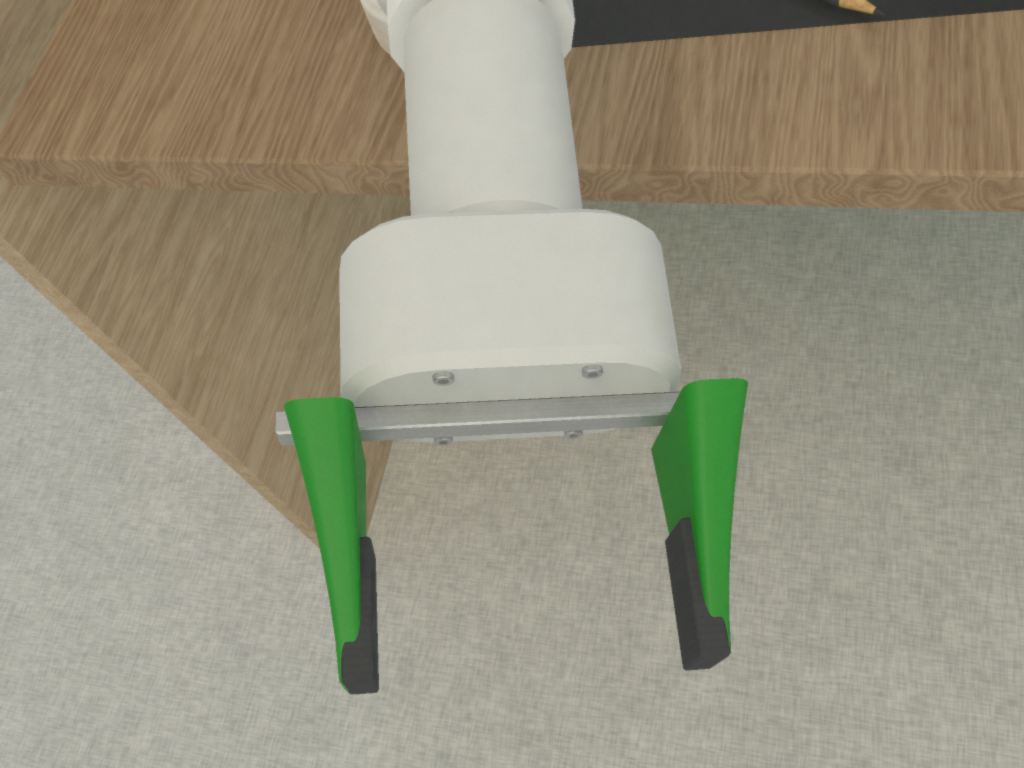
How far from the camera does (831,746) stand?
3.531ft

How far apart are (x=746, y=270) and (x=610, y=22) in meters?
0.857

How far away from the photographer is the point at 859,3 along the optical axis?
1.708 feet

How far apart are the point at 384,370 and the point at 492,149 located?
6.5 cm

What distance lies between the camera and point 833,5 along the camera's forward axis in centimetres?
53.1

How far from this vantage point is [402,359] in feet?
0.748

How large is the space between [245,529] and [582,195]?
0.944m

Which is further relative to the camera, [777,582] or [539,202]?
[777,582]

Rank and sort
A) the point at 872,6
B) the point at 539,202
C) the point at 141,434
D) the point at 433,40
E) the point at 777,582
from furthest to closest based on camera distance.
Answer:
the point at 141,434
the point at 777,582
the point at 872,6
the point at 433,40
the point at 539,202

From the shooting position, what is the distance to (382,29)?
564 mm

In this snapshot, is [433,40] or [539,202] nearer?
[539,202]

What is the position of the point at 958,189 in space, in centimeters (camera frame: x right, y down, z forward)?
(20.9, -9.1, 48.0)

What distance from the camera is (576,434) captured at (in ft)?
0.885

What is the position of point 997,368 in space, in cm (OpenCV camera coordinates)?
(58.5, -1.9, 123.7)

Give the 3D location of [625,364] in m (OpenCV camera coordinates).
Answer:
(0.026, -0.004, 0.234)

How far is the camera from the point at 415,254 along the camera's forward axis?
0.780 feet

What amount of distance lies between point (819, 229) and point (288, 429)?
1256 mm

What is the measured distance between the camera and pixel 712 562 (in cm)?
22.5

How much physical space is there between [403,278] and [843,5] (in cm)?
38.9

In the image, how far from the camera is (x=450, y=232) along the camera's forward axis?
24.0cm

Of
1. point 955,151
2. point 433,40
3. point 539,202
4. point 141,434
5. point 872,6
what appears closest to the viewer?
point 539,202

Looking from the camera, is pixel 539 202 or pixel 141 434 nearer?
pixel 539 202

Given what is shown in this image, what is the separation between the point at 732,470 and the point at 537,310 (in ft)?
0.185
